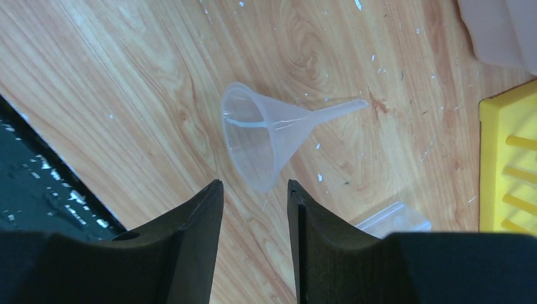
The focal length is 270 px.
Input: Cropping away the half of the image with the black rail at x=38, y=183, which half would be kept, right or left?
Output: right
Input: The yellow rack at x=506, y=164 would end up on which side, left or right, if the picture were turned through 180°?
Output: left
